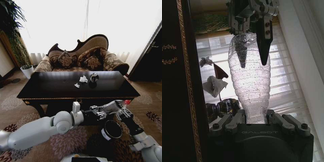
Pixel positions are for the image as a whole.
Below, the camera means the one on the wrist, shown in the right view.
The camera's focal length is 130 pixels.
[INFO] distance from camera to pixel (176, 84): 36 centimeters
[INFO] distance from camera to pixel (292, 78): 214 centimeters
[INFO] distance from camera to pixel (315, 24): 154 centimeters
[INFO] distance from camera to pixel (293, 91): 210 centimeters
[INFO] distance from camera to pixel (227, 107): 56 centimeters
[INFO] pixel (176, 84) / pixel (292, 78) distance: 204 centimeters
